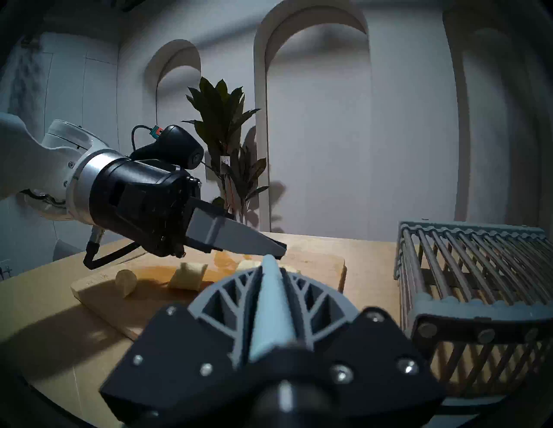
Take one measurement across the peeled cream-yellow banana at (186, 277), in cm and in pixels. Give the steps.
Real size ≈ 3.4 cm
Edge pixels: (185, 290), (189, 262)
Apparent size = √((189 − 185)² + (290 − 262)²) = 28 px
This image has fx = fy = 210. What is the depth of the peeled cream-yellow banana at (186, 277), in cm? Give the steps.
Depth = focal length × real size ÷ apparent size = 210 × 3.4 ÷ 28 = 25.5 cm
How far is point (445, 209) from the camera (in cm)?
113.5
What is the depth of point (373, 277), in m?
0.305
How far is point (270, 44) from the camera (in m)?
1.531
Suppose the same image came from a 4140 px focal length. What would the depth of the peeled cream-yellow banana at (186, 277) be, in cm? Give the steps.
Depth = focal length × real size ÷ apparent size = 4140 × 3.4 ÷ 28 = 502.7 cm
